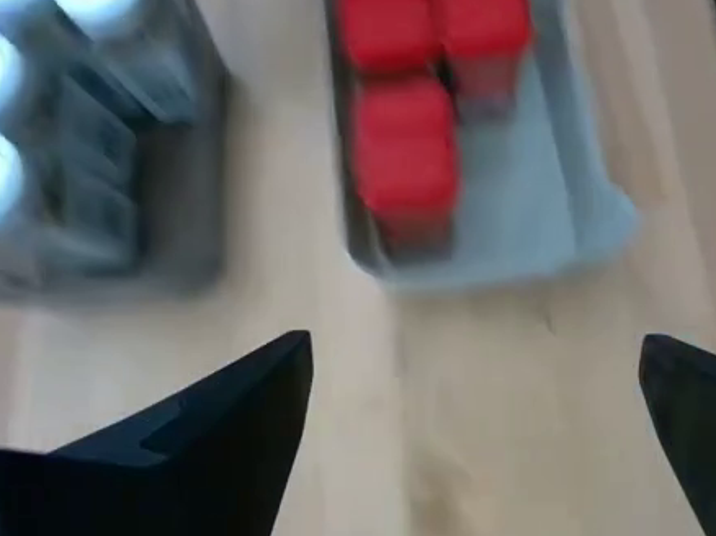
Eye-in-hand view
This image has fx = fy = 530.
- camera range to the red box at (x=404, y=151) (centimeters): 24.9
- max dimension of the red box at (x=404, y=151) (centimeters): 8.3
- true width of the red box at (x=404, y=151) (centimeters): 4.8
